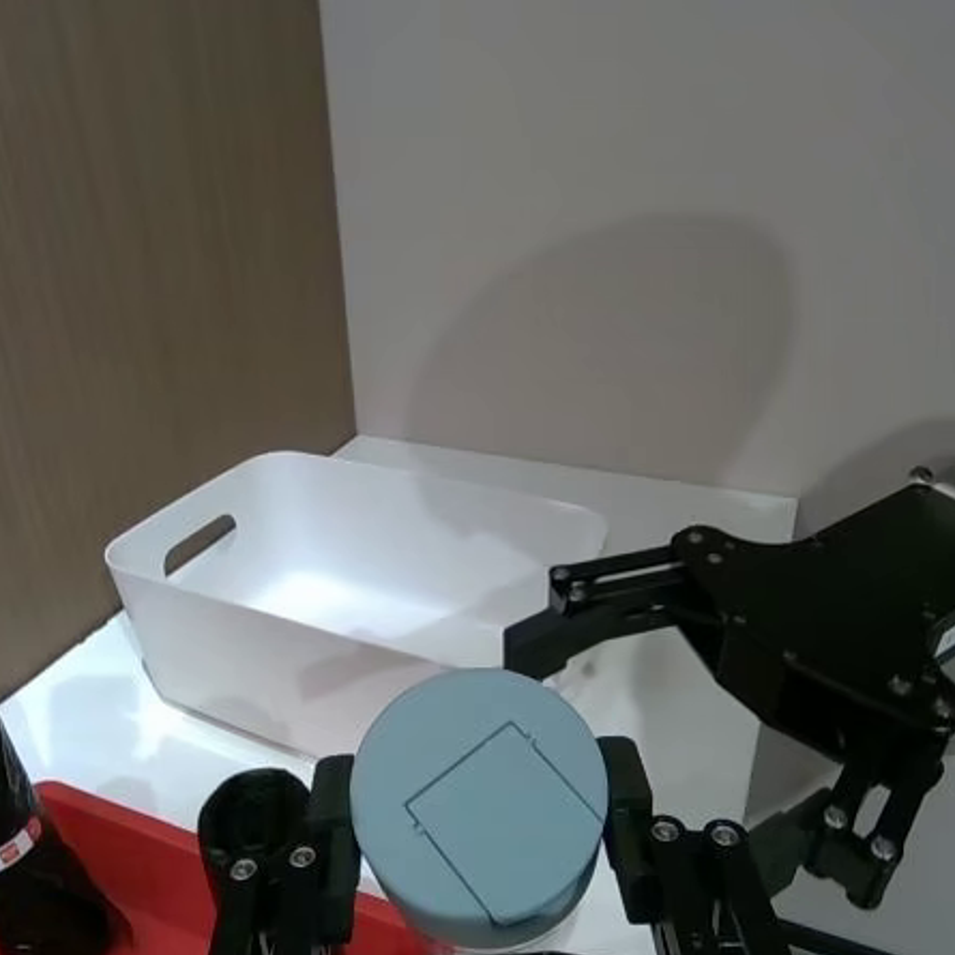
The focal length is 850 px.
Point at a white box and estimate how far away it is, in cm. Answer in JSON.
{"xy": [357, 580], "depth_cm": 70.2}
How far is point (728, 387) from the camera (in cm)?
75.9
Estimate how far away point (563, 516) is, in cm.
59.9
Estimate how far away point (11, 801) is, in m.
0.362
